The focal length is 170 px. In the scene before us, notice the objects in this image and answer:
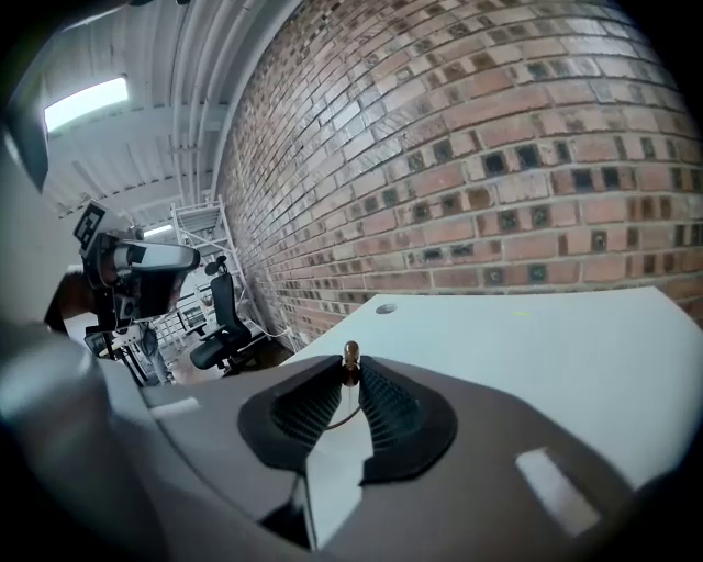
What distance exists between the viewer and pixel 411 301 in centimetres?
44.4

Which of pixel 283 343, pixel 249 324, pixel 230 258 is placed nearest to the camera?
pixel 283 343

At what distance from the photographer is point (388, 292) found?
53.8 centimetres

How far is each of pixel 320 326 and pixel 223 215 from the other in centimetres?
186.9

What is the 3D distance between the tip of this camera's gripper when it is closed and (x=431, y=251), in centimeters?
38.0

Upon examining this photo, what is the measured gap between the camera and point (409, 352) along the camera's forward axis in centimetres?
26.5

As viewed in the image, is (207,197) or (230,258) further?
(207,197)

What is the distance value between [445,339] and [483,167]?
14.04 inches

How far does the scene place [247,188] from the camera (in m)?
1.04

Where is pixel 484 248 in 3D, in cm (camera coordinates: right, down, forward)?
(29.8, -6.3, 31.1)

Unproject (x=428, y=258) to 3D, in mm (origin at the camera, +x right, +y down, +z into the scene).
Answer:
(202, -48, 410)

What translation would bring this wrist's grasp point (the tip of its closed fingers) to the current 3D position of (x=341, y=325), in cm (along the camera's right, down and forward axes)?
(-2.2, 7.6, 32.4)

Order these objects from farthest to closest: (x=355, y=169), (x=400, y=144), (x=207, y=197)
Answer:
(x=207, y=197), (x=355, y=169), (x=400, y=144)

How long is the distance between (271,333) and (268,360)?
0.38 metres

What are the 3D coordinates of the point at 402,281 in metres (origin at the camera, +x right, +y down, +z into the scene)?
(0.153, 0.014, 0.488)

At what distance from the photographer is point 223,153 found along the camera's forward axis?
1.28 metres

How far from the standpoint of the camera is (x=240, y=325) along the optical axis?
4.285 ft

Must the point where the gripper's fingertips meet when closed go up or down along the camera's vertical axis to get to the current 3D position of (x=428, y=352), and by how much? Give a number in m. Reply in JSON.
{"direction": "down", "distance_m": 0.075}

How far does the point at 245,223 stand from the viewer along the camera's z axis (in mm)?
1279

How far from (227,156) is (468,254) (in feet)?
6.82

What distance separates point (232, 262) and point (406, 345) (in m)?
2.29

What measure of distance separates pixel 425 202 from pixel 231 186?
6.035 feet

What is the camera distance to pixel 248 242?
1365 millimetres

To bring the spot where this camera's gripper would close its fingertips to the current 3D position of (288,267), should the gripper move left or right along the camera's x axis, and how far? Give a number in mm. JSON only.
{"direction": "left", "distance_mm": 373}

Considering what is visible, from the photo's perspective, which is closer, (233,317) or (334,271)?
(334,271)

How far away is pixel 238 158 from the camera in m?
1.02

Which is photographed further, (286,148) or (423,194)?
(286,148)
